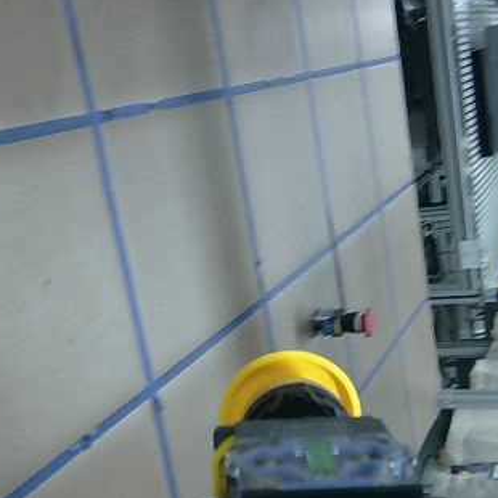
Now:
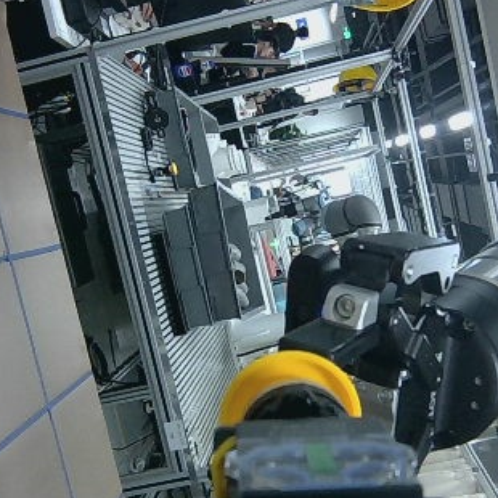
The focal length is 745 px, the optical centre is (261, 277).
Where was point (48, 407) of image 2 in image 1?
[380, 207]
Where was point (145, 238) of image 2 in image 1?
[464, 54]
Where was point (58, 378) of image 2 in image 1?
[389, 183]
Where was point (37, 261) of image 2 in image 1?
[381, 70]
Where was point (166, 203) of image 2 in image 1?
[488, 17]
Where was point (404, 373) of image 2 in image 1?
out of view
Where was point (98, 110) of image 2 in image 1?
out of view
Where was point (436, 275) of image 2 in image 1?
moved
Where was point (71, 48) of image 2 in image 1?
out of view
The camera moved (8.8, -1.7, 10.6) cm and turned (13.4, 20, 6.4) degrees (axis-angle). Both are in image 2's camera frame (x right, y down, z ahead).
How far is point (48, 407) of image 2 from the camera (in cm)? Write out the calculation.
In image 1: (380, 207)
Lens distortion: small
With the camera's turn undone = (380, 207) rotated by (-13.4, -20, -6.4) degrees = (118, 386)
Shift in x = 118 − 48 = 70 px
Pixels from centre = 118 − 261 = -143 px
Depth = (focal length × move right − pixels from centre × move ahead) ÷ shift = (745 × 8.8 − (-143) × 10.6) ÷ 70 = (6556 − (-1515.8)) ÷ 70 = 8071.8 ÷ 70 = 115.3 cm
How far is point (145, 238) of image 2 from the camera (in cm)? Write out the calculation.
In image 1: (464, 54)
Lens distortion: small
With the camera's turn undone = (464, 54) rotated by (-13.4, -20, -6.4) degrees = (181, 234)
Shift in x = 181 − 145 = 36 px
Pixels from centre = 181 − 261 = -80 px
Depth = (focal length × move right − pixels from centre × move ahead) ÷ shift = (745 × 8.8 − (-80) × 10.6) ÷ 36 = (6556 − (-848)) ÷ 36 = 7404 ÷ 36 = 205.7 cm
